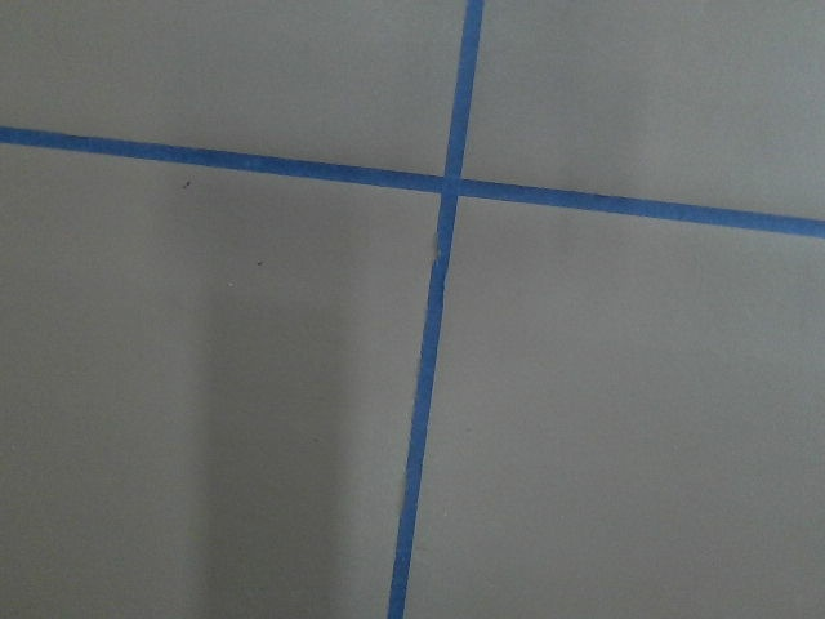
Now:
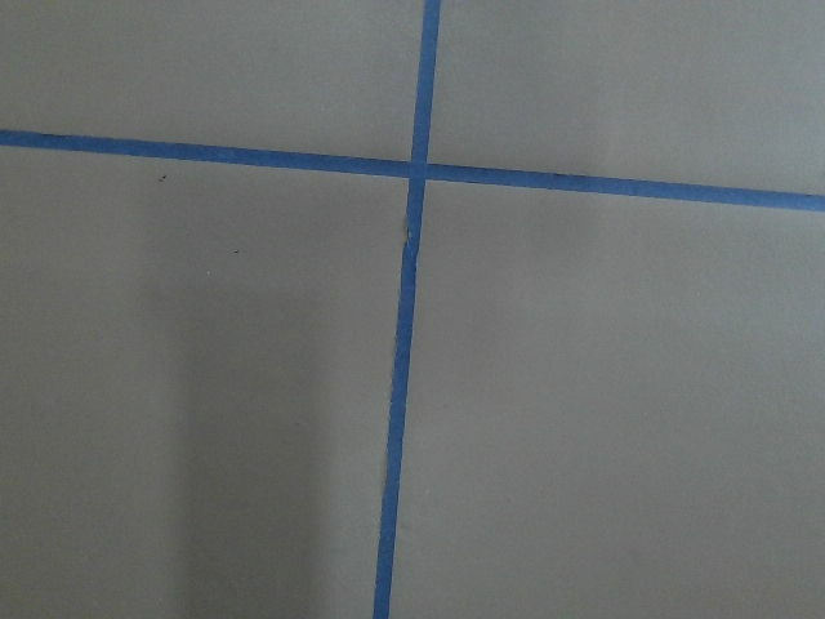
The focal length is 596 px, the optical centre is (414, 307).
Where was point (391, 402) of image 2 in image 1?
[413, 424]
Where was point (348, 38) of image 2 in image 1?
[383, 42]
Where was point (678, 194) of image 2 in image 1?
[726, 220]
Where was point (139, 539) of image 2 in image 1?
[157, 546]
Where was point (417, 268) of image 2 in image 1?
[445, 288]
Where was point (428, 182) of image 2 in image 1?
[461, 198]
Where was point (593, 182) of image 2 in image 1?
[636, 205]
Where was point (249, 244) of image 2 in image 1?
[273, 256]
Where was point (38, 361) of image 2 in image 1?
[58, 366]
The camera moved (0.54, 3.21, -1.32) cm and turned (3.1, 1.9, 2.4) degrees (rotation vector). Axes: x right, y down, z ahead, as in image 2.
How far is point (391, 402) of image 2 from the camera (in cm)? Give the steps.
Match in image 1: (413, 424)
Lens distortion: small
With the camera's turn undone = (413, 424) rotated by (-3.1, -1.9, -2.4) degrees = (399, 458)
Parallax in y = 458 - 402 = 56 px
Pixels from centre = 458 - 307 = 151 px
Depth = (focal length * move down - pixels from centre * move ahead) / parallax = (596 * 3.21 - 151 * (-1.32)) / 56 = (1913.16 - (-199.32)) / 56 = 2112.48 / 56 = 37.7 cm
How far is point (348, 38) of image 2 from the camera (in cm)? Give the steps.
Match in image 1: (383, 42)
Lens distortion: small
With the camera's turn undone = (383, 42) rotated by (-3.1, -1.9, -2.4) degrees = (354, 81)
Parallax in y = 81 - 38 = 43 px
Pixels from centre = 81 - 307 = -226 px
Depth = (focal length * move down - pixels from centre * move ahead) / parallax = (596 * 3.21 - (-226) * (-1.32)) / 43 = (1913.16 - 298.32) / 43 = 1614.84 / 43 = 37.6 cm
